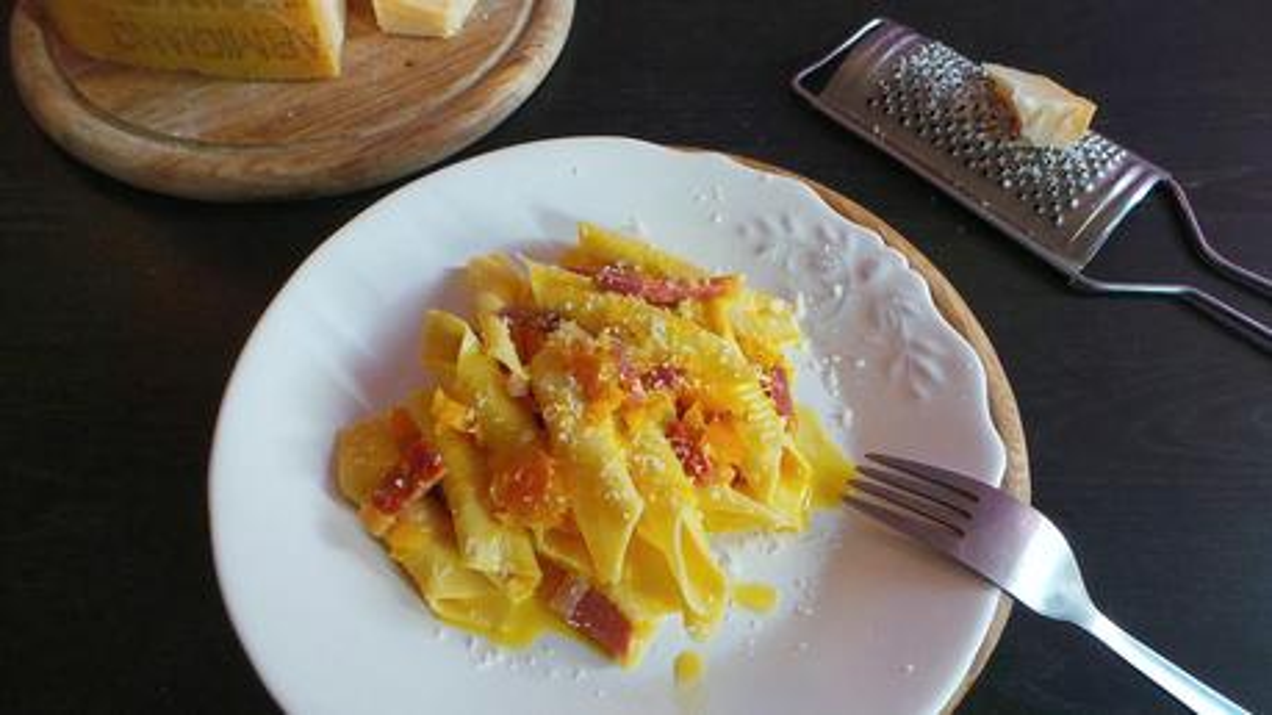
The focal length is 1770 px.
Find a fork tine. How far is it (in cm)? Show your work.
Position in the image: (935, 475)
Opposite edges: (866, 455), (990, 489)
Apparent span = √((990 - 866)² + (489 - 455)²) = 129 px
True span ≈ 4.1 cm
Distance from the camera = focal length · true span / apparent span = 1770 · 4.1 / 129 = 56.3 cm
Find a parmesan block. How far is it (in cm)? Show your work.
Position in the image: (1040, 106)
Opposite edges: (985, 67), (1084, 134)
Apparent span = √((1084 - 985)² + (134 - 67)²) = 120 px
True span ≈ 4.6 cm
Distance from the camera = focal length · true span / apparent span = 1770 · 4.6 / 120 = 67.8 cm
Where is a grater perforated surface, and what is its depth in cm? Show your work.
Position in the image: (979, 142)
Opposite edges: (829, 56), (1115, 225)
Apparent span = √((1115 - 829)² + (225 - 56)²) = 332 px
True span ≈ 12.9 cm
Distance from the camera = focal length · true span / apparent span = 1770 · 12.9 / 332 = 68.8 cm
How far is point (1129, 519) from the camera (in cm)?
60.4
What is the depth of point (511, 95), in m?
0.694
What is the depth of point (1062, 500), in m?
0.609
